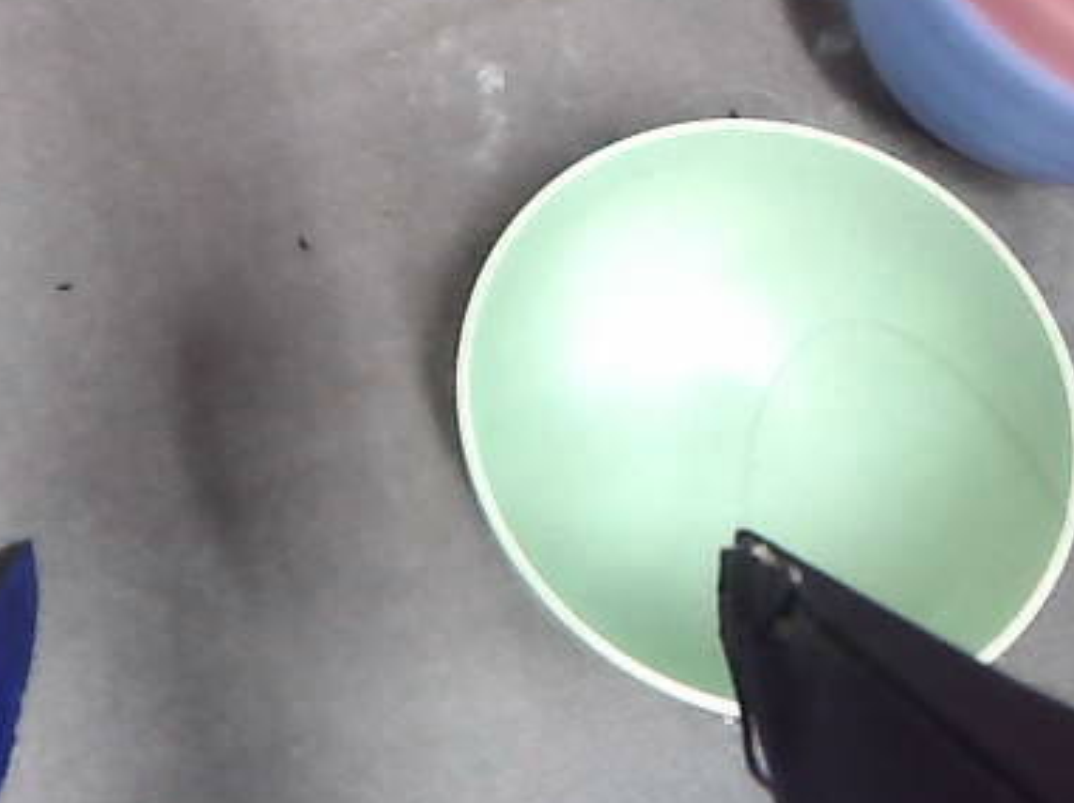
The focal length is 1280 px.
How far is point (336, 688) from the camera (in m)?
0.10
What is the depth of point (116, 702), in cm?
35.2
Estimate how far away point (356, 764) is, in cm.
11.0
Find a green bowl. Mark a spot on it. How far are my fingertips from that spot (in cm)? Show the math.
Where the fingertips would meet: pixel (392, 627), depth: about 12.3 cm
Green bowl: pixel (770, 407), depth: about 37.0 cm
Forward = object depth - fingertip depth = 37.0 - 12.3 = 24.7 cm
Right of the fingertips: about 11.1 cm
Down from the fingertips: about -0.5 cm
Total distance = sqrt(forward^2 + right^2 + down^2) = sqrt(24.7^2 + 11.1^2 + (-0.5)^2) = 27.1 cm
